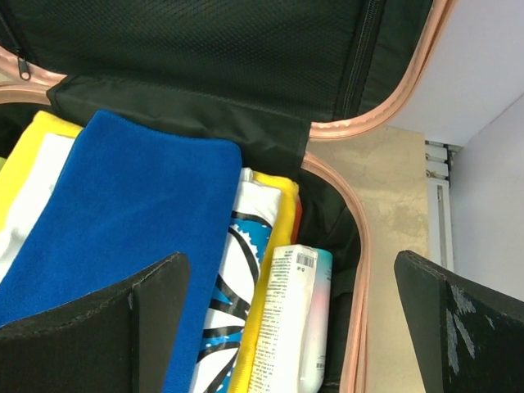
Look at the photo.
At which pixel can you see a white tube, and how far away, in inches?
[295, 327], 11.4 inches
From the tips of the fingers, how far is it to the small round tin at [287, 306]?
No small round tin in this image.
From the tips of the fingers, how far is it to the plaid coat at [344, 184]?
Can't see any plaid coat.
